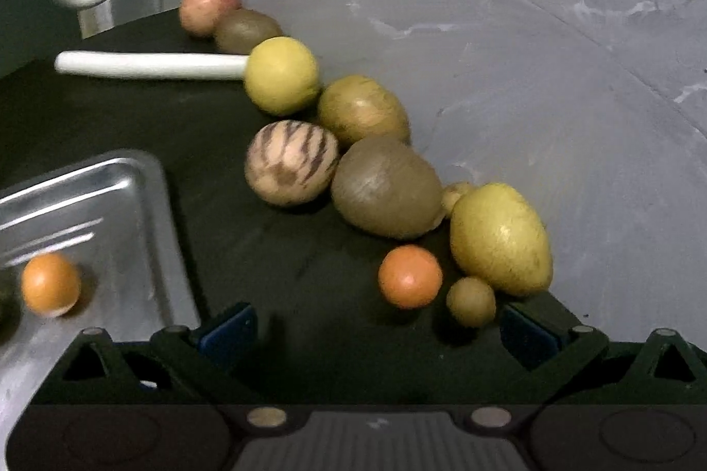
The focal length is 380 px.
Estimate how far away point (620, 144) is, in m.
0.16
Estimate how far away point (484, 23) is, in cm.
18.5
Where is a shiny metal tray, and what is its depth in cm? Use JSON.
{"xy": [118, 186], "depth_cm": 20.2}
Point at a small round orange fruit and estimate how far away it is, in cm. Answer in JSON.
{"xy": [410, 276], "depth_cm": 18.6}
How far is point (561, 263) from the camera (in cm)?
22.1
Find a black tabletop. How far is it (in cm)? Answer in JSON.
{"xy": [118, 114], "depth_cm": 24.3}
